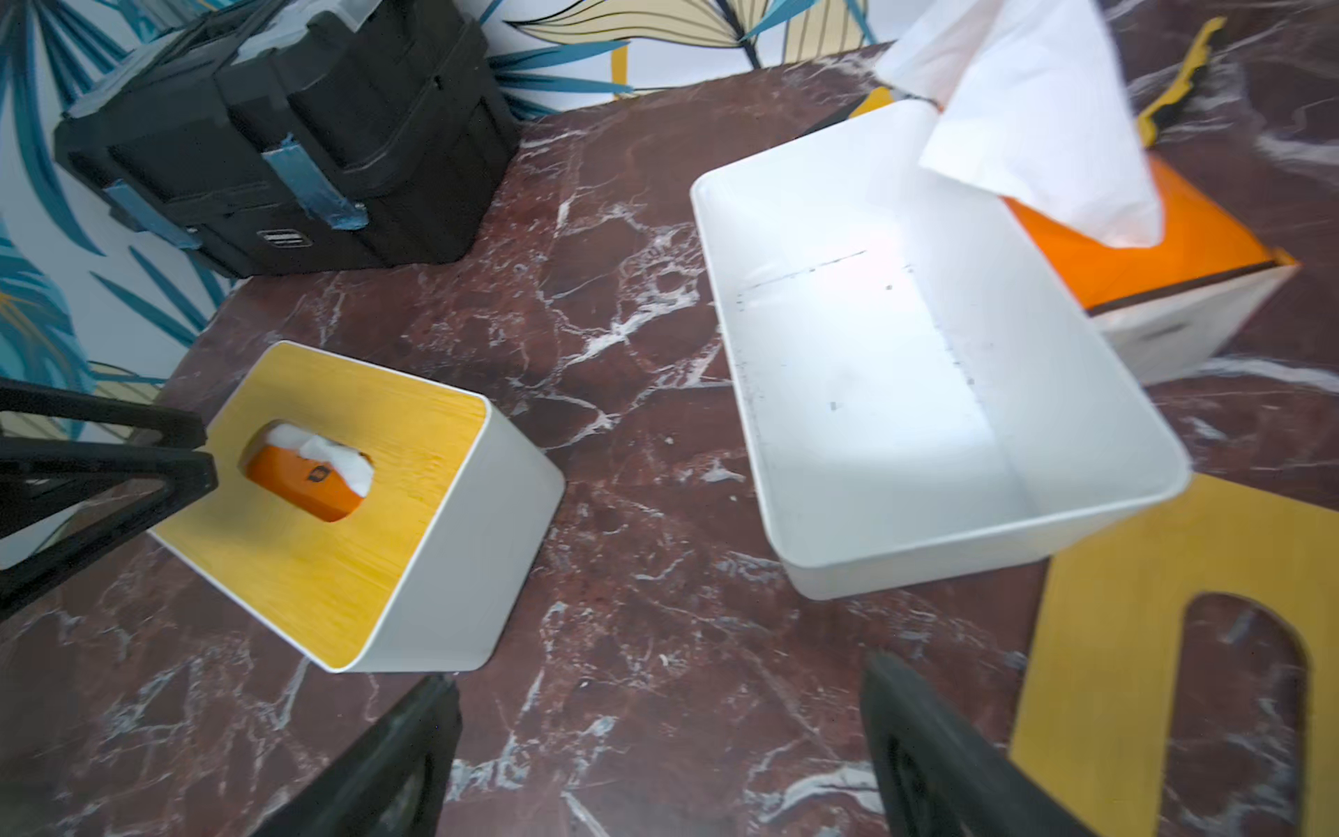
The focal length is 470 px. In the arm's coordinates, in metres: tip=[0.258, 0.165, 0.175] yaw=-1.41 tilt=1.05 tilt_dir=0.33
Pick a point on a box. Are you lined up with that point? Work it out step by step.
Box: pixel (955, 431)
Where the gripper would land if it went straight down: (758, 710)
Gap right in the image ≈ 0.120 m
Gap up in the image ≈ 0.120 m
Image right, in the arm's axes = (cos(yaw), sin(yaw)) = (cos(-1.41), sin(-1.41)) = (0.160, -0.987)
Image up, in the arm's axes = (-sin(yaw), cos(yaw)) = (0.987, 0.160)
Move = gap right × image right + gap up × image up = 0.120 × (0.160, -0.987) + 0.120 × (0.987, 0.160) = (0.138, -0.099) m
New position = tip + move = (0.258, 0.165) + (0.138, -0.099) = (0.396, 0.066) m
Length of the move = √(0.138² + (-0.099)²) = 0.170 m
Lined up (within 0.02 m)? 0.170 ≥ 0.02, so no
